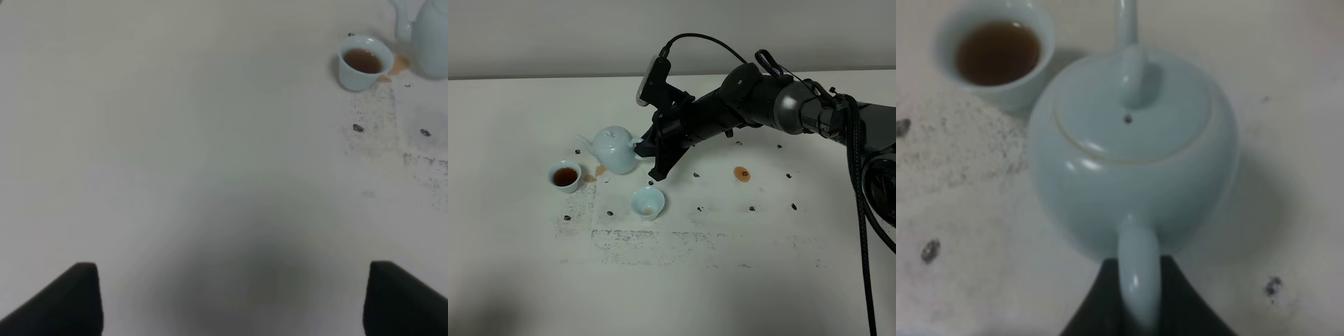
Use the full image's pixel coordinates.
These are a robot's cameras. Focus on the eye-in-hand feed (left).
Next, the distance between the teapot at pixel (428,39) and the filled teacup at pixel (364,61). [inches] It's about 2.8 in.
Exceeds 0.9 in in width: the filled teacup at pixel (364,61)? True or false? true
